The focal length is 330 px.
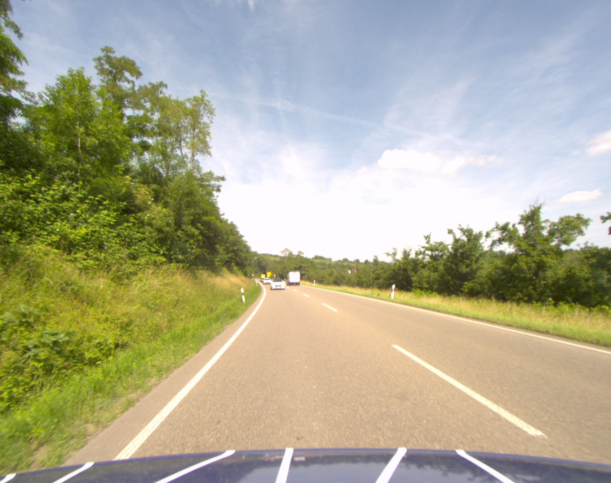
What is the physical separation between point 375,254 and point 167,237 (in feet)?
171

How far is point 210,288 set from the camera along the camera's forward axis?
21547 mm

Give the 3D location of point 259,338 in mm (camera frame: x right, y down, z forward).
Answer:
(-1293, 2691, 8969)

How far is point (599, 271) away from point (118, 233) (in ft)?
109

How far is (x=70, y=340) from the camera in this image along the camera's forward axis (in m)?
5.50

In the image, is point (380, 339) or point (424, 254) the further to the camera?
point (424, 254)

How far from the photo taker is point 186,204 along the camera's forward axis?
19.1 m

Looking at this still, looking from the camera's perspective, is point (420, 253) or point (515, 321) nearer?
point (515, 321)

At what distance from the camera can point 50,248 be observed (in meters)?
8.71

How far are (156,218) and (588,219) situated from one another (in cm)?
3238

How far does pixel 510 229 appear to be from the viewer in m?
29.5

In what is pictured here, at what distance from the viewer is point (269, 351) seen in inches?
287

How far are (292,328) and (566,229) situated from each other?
27.6 metres

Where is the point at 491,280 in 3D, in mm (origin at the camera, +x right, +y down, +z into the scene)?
(18691, 4111, 34546)

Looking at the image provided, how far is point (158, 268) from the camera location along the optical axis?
55.8 ft

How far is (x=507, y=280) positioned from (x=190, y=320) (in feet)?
95.8

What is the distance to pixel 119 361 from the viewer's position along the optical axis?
6.83 meters

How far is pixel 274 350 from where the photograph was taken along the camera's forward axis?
750 centimetres

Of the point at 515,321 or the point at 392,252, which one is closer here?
the point at 515,321

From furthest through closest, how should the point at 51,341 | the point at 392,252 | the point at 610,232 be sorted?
the point at 392,252
the point at 610,232
the point at 51,341

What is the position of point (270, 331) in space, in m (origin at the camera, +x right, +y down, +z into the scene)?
(-1.13, 2.83, 10.20)

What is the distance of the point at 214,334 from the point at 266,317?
4291 millimetres

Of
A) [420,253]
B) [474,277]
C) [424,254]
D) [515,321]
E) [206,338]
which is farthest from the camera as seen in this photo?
[424,254]
